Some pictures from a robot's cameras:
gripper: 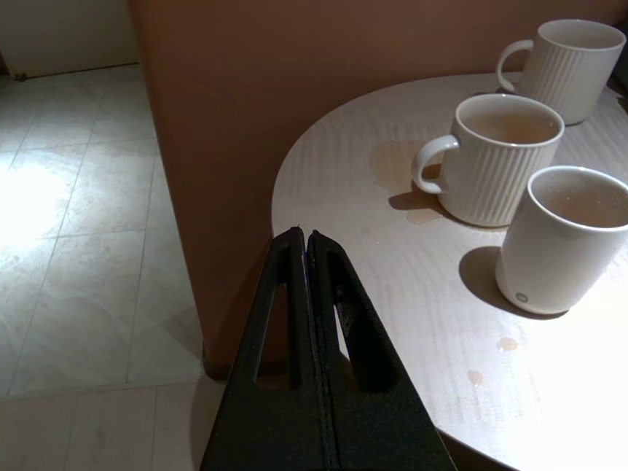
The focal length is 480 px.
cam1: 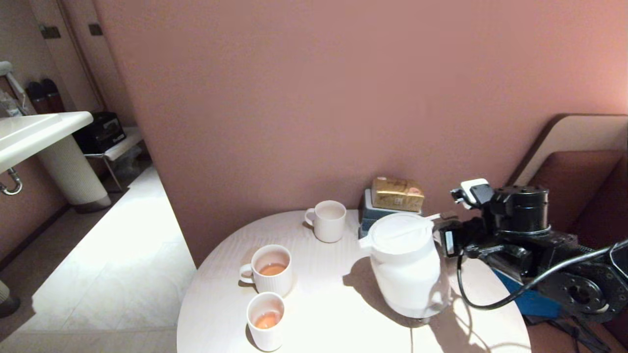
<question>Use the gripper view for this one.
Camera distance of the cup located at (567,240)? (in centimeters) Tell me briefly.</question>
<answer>Close to 32.4 centimeters.</answer>
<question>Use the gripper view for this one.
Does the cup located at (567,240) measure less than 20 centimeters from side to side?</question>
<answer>Yes.</answer>
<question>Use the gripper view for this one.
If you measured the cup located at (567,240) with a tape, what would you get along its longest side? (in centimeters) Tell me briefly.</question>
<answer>It's about 11.8 centimeters long.</answer>
